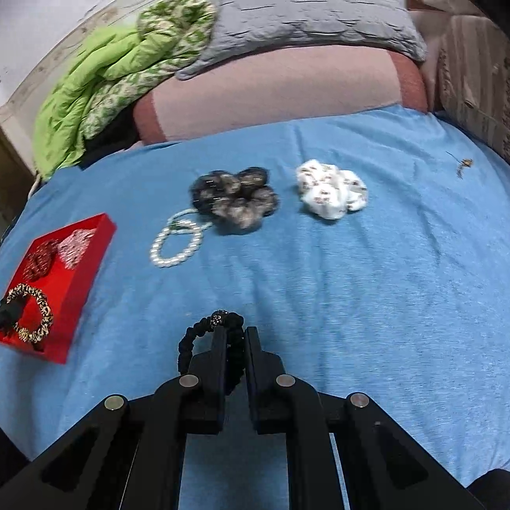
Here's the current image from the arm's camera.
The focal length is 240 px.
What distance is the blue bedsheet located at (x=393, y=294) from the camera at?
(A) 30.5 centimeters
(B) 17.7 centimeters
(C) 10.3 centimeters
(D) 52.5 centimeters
B
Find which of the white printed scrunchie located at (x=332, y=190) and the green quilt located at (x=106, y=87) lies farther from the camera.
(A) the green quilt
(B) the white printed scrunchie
A
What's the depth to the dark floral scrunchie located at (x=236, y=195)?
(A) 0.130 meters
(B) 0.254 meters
B
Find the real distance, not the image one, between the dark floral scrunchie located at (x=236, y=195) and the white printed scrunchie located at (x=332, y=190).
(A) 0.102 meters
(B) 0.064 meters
A
